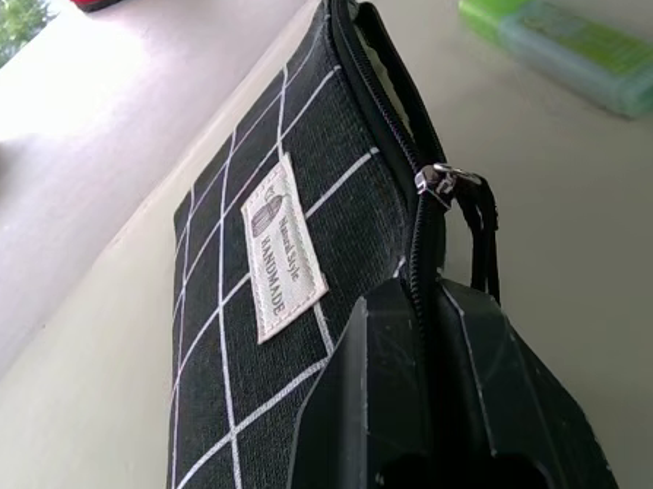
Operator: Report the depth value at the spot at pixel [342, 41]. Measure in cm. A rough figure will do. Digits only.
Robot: 16
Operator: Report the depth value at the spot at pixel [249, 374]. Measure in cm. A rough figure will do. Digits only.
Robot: 14
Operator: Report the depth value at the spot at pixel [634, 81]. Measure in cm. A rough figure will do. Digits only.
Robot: 19
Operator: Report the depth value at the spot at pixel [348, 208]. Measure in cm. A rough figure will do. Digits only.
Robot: 13
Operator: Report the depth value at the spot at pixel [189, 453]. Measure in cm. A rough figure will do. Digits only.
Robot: 16
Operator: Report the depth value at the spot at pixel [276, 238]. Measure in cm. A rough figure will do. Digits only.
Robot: 16
